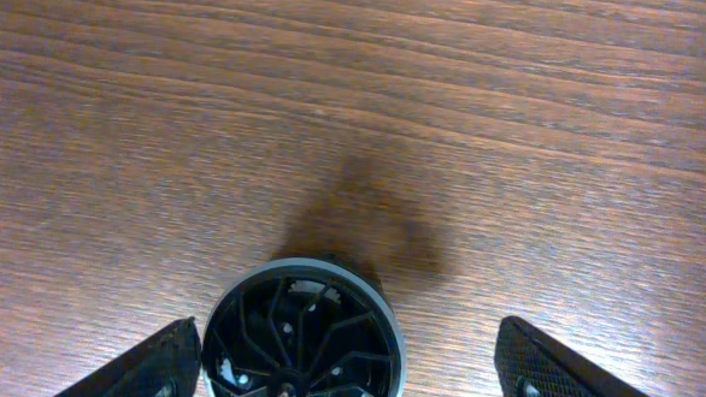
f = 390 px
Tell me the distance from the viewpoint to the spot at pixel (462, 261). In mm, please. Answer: Approximately 118 mm.
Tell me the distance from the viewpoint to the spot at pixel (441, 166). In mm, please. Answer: About 118 mm.
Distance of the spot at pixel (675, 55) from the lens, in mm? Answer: 112 mm, roughly.
